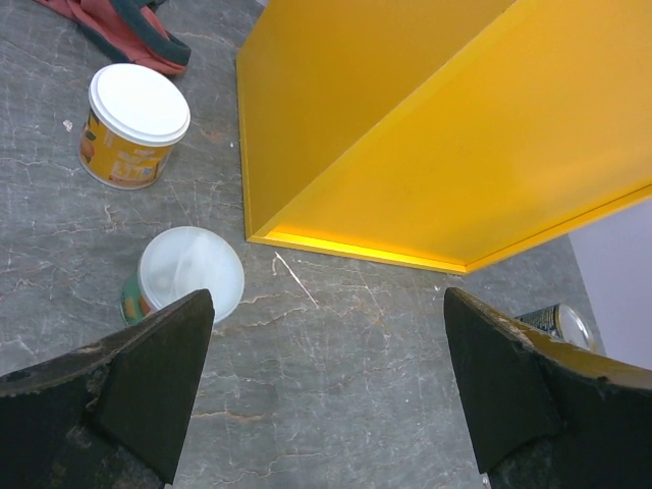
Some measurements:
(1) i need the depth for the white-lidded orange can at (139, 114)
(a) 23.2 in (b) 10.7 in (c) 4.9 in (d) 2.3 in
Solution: b
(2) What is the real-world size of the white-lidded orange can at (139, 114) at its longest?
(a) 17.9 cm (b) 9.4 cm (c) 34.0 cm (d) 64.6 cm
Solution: b
